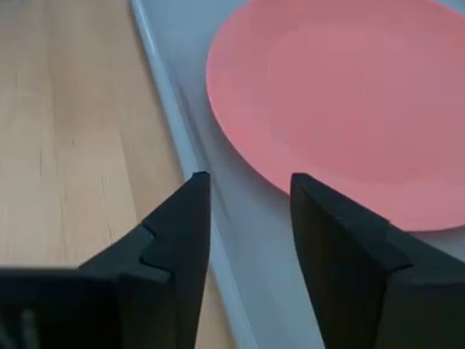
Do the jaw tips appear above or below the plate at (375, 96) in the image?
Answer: below
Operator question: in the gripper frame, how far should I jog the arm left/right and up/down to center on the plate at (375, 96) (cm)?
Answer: right by 11.7 centimeters, down by 2.5 centimeters
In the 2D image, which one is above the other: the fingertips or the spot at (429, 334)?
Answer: the fingertips
